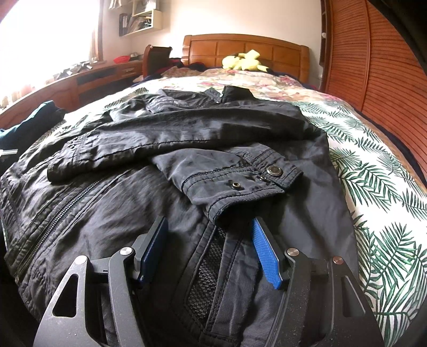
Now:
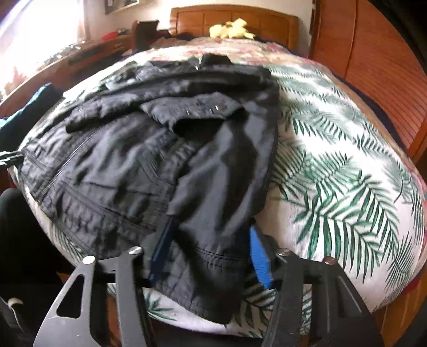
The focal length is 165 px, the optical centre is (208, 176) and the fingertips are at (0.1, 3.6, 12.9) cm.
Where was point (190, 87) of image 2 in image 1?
[223, 132]
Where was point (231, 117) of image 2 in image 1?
[290, 190]
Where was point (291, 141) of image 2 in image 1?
[355, 219]
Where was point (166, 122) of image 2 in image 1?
[202, 205]
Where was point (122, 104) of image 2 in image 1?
[125, 150]
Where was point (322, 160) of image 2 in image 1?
[383, 240]
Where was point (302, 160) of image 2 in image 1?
[369, 246]
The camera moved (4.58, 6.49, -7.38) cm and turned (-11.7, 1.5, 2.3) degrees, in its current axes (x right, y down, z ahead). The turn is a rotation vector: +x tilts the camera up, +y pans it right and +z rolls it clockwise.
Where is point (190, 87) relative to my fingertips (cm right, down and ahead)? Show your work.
In image 1: (223, 132)
Lens distortion: too large to triangulate
Depth ≈ 27.1 cm
Right of the camera ≈ -3.5 cm
Down from the camera ≈ -16.6 cm
Offset = (right, down, depth) - fingertips = (-3.5, -16.6, 27.1) - (0.1, 3.6, 12.9) = (-3.6, -20.2, 14.2) cm
Is that point where the fingertips would close? no
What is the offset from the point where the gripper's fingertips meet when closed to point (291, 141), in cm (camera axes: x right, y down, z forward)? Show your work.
In image 1: (355, 219)
Lens distortion: too large to triangulate
Depth ≈ 21.5 cm
Right of the camera ≈ 12.0 cm
Down from the camera ≈ -5.2 cm
Offset = (right, down, depth) - fingertips = (12.0, -5.2, 21.5) - (0.1, 3.6, 12.9) = (11.9, -8.8, 8.6) cm
Is that point where the fingertips would close? no
